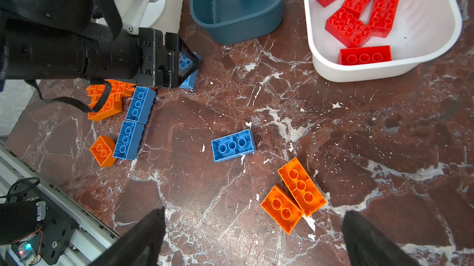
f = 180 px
Query: Relative to the orange brick at (305, 192), is a rightward gripper move in the camera view a move toward or away from it?
Result: toward
Query: Sliding a ruler held flat across the picture from its top edge downward, which of the orange brick at (305, 192) or the blue brick at (235, 145) does the ruler reach first?
Result: the blue brick
